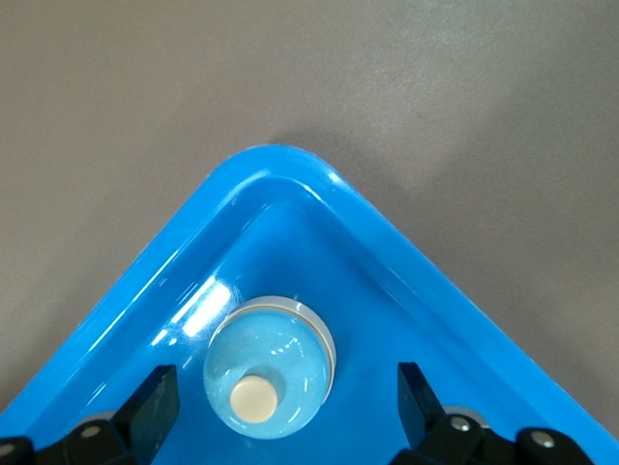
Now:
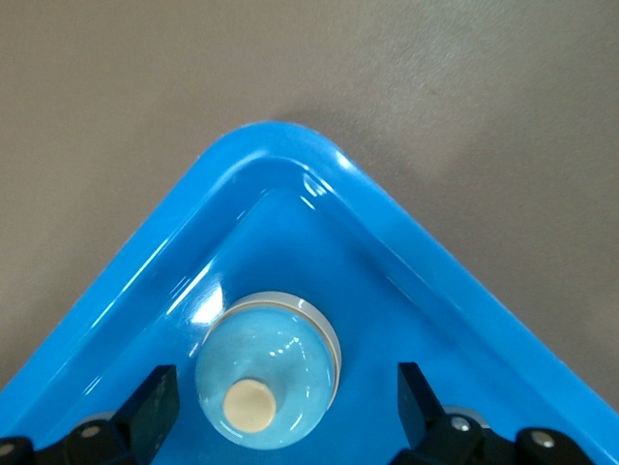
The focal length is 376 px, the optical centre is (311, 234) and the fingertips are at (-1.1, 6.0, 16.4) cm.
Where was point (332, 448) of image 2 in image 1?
[327, 438]
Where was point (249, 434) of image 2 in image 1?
[252, 425]
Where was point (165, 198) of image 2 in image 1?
[178, 212]
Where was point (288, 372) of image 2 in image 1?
[288, 370]
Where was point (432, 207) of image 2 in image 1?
[419, 220]
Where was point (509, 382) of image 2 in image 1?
[489, 379]
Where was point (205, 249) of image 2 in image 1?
[212, 257]
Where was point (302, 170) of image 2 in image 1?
[301, 188]
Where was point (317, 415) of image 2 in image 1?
[314, 408]
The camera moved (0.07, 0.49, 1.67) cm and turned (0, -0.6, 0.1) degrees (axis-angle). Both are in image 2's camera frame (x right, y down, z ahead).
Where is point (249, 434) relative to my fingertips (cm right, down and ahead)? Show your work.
Match in image 1: (252, 425)
Lens distortion: small
Corrected for the turn = (252, 425) rotated by (0, 0.6, -0.1) degrees = (256, 425)
Disparity in y = 425 − 434 = -9 px, too small to triangulate
Depth by eye ≈ 14.5 cm
Right of the camera = (x − centre x) × depth ÷ focal length = (249 − 311) × 14.5 ÷ 376 = -2.4 cm
Down from the camera = (y − centre y) × depth ÷ focal length = (434 − 234) × 14.5 ÷ 376 = 7.7 cm
Offset = (right, down, depth) − fingertips = (-2.4, 7.7, 14.5) − (-1.1, 6.0, 16.4) = (-1.3, 1.7, -1.9) cm
If I closed now, would that point be between the fingertips? maybe
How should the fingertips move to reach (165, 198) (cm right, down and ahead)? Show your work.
Match in image 1: (178, 212)
Lens distortion: small
Corrected for the turn = (178, 212) rotated by (0, 0.6, -0.1) degrees = (182, 212)
Disparity in x = 182 − 165 = 17 px
Pixels from centre = 182 − 311 = -129 px
Depth = (focal length × move right − pixels from centre × move ahead) ÷ disparity = (376 × 0.07 − (-129) × 1.67) ÷ 17 = (26.32 − (-215.43)) ÷ 17 = 241.75 ÷ 17 = 14.2 cm
Right of the camera = (x − centre x) × depth ÷ focal length = (165 − 311) × 14.2 ÷ 376 = -5.5 cm
Down from the camera = (y − centre y) × depth ÷ focal length = (198 − 234) × 14.2 ÷ 376 = -1.4 cm
Offset = (right, down, depth) − fingertips = (-5.5, -1.4, 14.2) − (-1.1, 6.0, 16.4) = (-4.4, -7.4, -2.2) cm
If I closed now, would that point be between the fingertips? no
